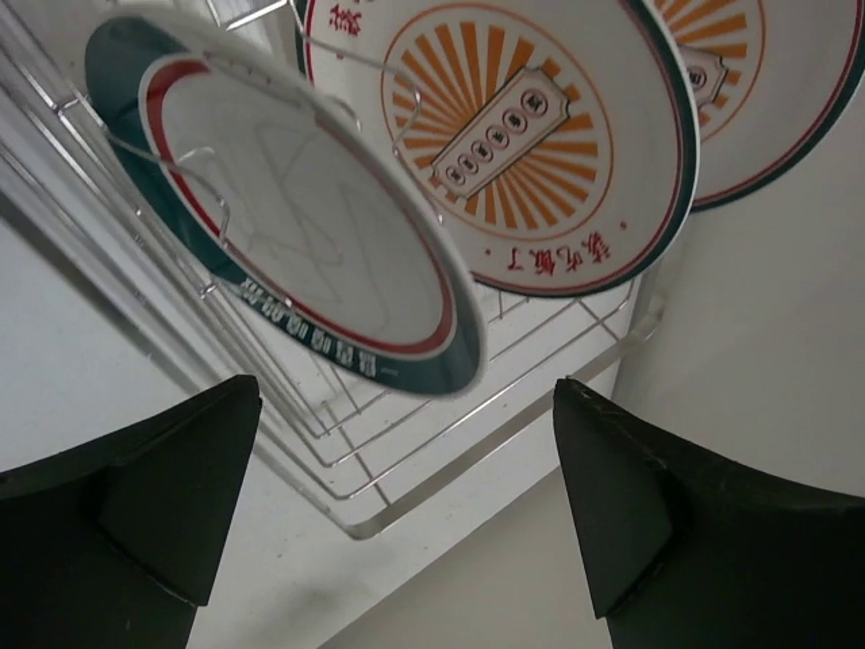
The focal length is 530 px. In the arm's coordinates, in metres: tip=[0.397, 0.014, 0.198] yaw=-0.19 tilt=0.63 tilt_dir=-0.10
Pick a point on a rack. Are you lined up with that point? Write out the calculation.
Rack: pixel (365, 452)
Going straight down, the gripper lands at: (187, 134)
Gap right in the image ≈ 0.064 m
Gap up in the image ≈ -0.366 m
Image right, in the arm's axes = (cos(yaw), sin(yaw)) = (cos(-0.19), sin(-0.19)) = (0.982, -0.189)
Image up, in the arm's axes = (-sin(yaw), cos(yaw)) = (0.189, 0.982)
Move = gap right × image right + gap up × image up = 0.064 × (0.982, -0.189) + (-0.366) × (0.189, 0.982) = (-0.006, -0.372) m
Goal = tip + move = (0.397, 0.014) + (-0.006, -0.372) = (0.391, -0.358) m
Distance to move = √((-0.006)² + (-0.372)²) = 0.372 m
Lined up (within 0.02 m)? 0.372 ≥ 0.02, so no
